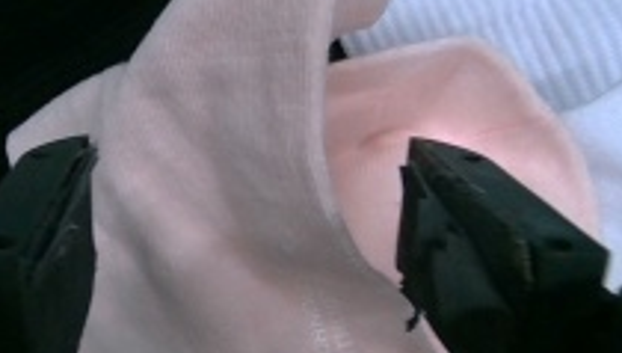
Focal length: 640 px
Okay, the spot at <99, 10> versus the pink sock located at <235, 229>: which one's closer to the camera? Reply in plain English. The pink sock located at <235, 229>, by the look of it.
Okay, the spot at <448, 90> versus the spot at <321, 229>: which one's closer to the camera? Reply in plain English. The spot at <321, 229>, by the look of it.
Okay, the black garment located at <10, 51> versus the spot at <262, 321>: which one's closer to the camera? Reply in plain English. The spot at <262, 321>, by the look of it.
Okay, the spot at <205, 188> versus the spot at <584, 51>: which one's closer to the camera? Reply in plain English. The spot at <205, 188>, by the look of it.
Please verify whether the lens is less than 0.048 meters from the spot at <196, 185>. No
